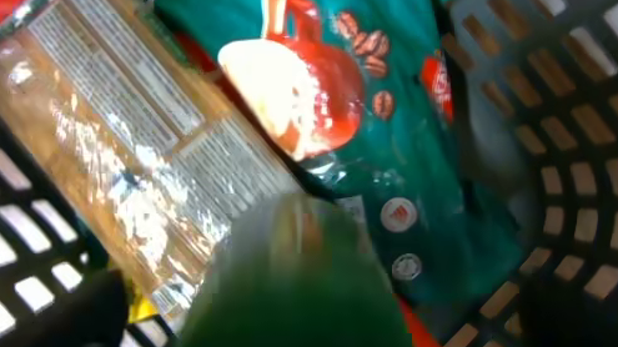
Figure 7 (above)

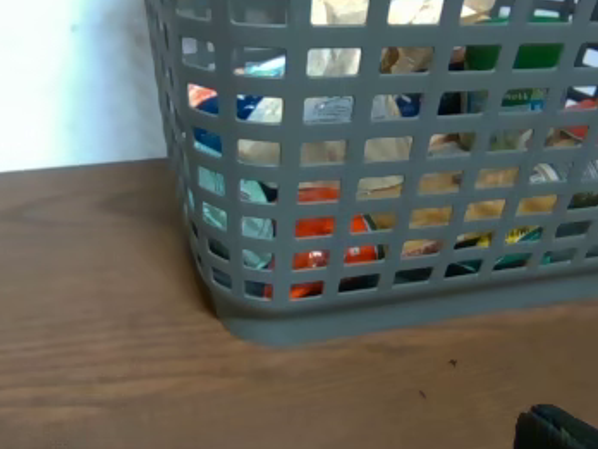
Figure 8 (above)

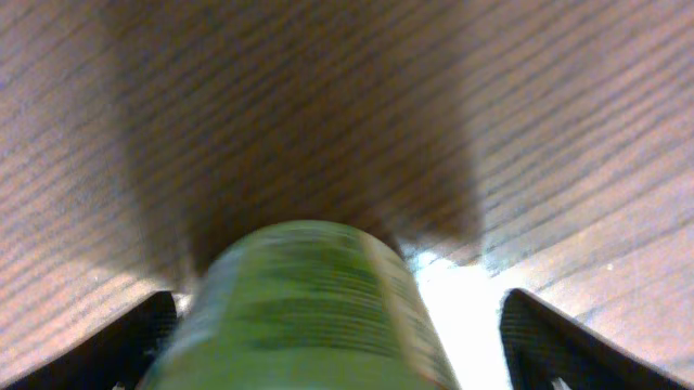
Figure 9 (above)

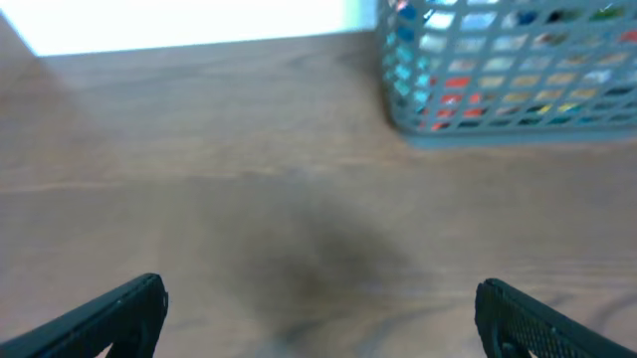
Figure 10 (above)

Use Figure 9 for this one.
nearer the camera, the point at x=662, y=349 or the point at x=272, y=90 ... The point at x=272, y=90
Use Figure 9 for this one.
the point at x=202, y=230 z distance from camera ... 10.2 cm
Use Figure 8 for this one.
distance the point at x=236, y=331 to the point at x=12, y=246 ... 21.5 cm
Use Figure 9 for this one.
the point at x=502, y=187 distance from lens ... 10.2 cm
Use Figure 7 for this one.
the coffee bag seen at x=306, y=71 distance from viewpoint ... 16.3 cm
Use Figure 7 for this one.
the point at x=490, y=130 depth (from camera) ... 25.5 cm
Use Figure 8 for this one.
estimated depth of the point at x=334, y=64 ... 27.3 cm
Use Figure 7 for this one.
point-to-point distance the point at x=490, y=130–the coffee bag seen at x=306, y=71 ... 15.0 cm
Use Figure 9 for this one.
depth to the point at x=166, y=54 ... 8.6 cm
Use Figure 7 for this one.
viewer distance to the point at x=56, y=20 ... 16.6 cm
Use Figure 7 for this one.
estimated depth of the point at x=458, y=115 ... 25.2 cm
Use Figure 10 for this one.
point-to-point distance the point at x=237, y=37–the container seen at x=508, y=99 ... 51.7 cm
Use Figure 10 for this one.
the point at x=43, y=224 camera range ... 40.5 cm
